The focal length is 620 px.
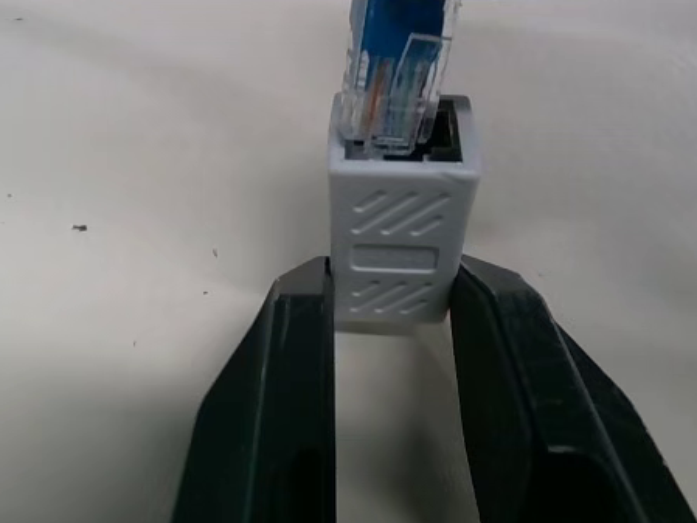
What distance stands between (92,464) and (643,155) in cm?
13.8

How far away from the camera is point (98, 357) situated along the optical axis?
0.339ft

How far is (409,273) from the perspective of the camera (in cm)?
9.4

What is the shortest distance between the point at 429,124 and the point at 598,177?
0.254ft

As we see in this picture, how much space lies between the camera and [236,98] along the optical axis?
161 mm

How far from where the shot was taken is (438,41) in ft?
0.250

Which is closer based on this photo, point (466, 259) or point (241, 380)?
point (241, 380)

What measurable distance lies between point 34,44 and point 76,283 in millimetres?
103

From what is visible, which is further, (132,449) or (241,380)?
(132,449)

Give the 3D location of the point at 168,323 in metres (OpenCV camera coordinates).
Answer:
(-0.032, 0.011, 0.109)

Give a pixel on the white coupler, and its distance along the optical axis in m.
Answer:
(398, 230), 0.089 m

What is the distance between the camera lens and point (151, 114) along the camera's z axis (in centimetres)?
15.5

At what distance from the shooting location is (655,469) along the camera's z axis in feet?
0.202

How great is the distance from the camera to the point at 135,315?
109mm

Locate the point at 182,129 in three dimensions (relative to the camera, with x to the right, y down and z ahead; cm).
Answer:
(-4.1, -3.3, 15.1)

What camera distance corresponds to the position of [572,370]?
0.068m

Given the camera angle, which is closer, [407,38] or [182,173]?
[407,38]

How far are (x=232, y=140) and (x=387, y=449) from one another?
0.284ft
